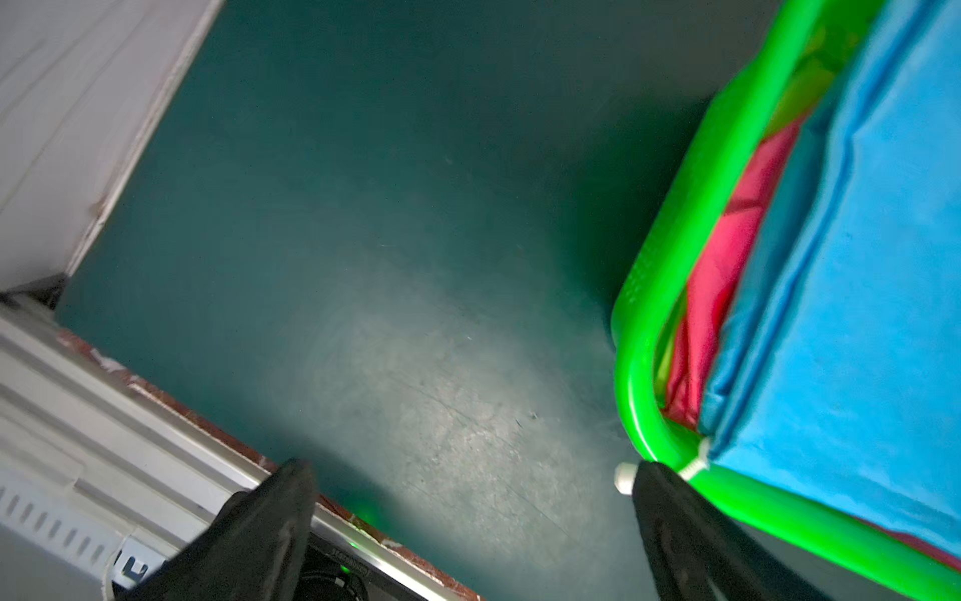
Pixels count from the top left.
[INFO] TCP lateral offset to the basket at pixel <649, 322>: right by 7.2 cm
